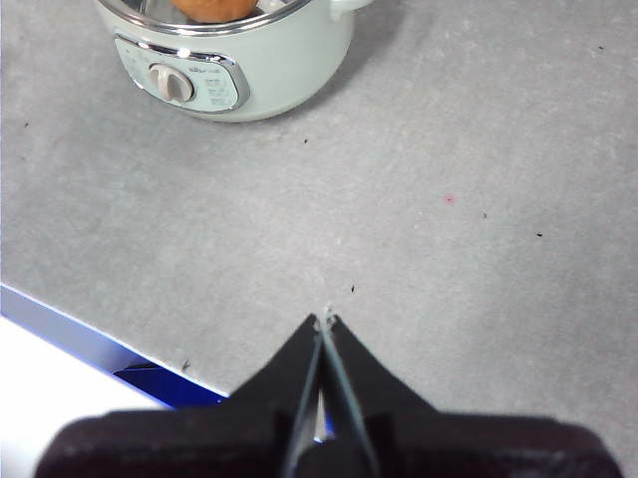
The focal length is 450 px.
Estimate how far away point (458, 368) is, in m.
0.391
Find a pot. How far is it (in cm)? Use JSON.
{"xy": [234, 64], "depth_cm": 37.7}
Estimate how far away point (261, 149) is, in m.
0.469
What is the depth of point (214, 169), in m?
0.463
